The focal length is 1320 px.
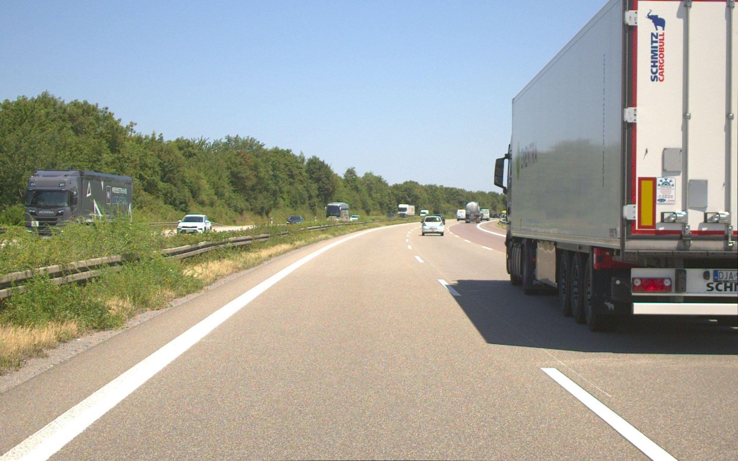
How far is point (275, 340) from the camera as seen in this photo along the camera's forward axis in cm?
1578

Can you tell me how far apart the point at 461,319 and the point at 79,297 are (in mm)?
5525

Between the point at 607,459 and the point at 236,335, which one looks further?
the point at 236,335

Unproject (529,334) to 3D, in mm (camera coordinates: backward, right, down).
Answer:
(-17055, 2113, 1391)

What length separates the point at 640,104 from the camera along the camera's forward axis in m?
13.8

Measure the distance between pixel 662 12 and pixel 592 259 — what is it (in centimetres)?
614

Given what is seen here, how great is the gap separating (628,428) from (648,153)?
4615 millimetres

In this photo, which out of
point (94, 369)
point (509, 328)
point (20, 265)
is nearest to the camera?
point (94, 369)

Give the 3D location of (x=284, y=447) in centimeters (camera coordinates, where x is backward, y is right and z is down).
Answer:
(-863, -54, 144)

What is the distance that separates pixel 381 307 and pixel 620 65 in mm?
7426

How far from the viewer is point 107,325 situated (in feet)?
55.6

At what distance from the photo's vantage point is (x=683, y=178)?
43.3 feet

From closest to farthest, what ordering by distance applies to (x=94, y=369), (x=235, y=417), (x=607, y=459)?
(x=607, y=459) → (x=235, y=417) → (x=94, y=369)

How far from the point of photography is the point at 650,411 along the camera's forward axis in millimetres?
10284

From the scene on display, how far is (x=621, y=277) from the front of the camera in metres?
15.4

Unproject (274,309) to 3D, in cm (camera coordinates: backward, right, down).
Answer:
(-2064, -145, 130)

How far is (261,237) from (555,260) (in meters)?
28.2

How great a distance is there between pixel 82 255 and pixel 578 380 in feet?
33.4

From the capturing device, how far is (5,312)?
16.0m

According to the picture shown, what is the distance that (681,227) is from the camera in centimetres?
1319

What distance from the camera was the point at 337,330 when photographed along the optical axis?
1715 cm

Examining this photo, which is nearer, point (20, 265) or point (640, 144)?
point (640, 144)

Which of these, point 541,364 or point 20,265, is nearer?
point 541,364
